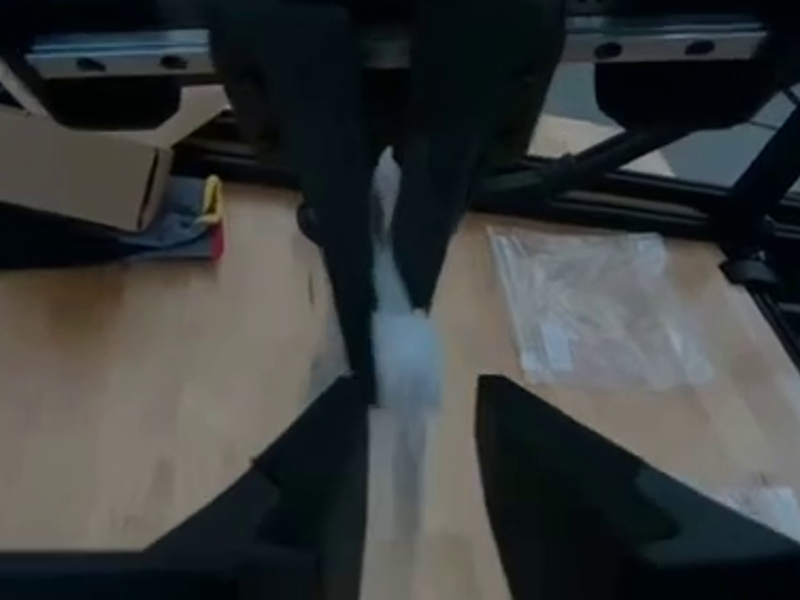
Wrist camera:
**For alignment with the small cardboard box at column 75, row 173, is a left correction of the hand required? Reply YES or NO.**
YES

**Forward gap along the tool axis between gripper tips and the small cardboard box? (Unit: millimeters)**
296

